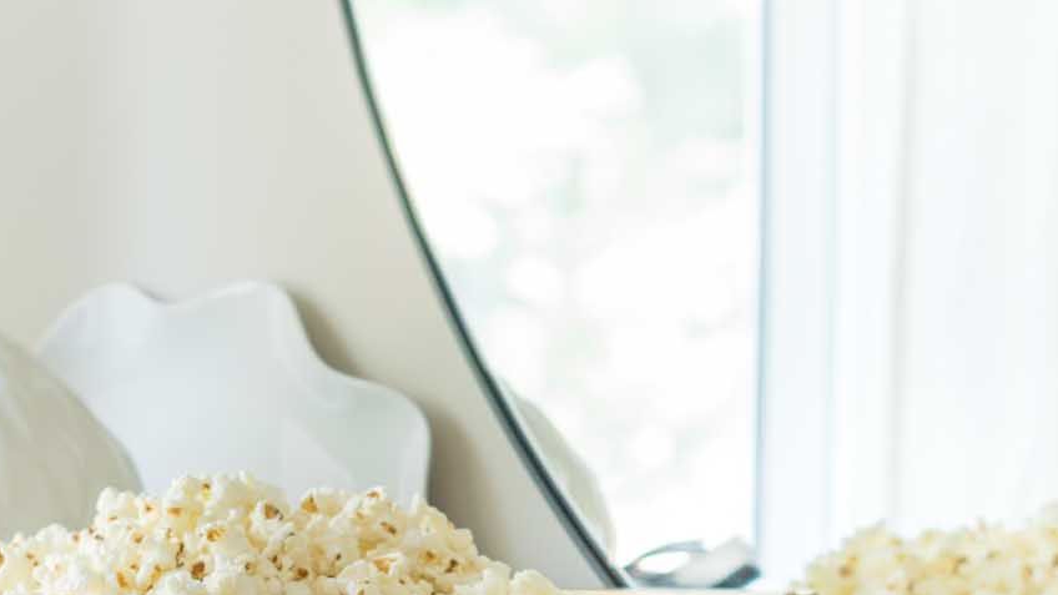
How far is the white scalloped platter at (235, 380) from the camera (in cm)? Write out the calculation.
Edges: (65, 385), (412, 402)
True span ≈ 15.2 cm
Apparent span = √((412 − 65)² + (402 − 385)²) = 347 px
Focal length ≈ 5920 px
Depth = focal length × true span ÷ apparent span = 5920 × 15.2 ÷ 347 = 259.3 cm
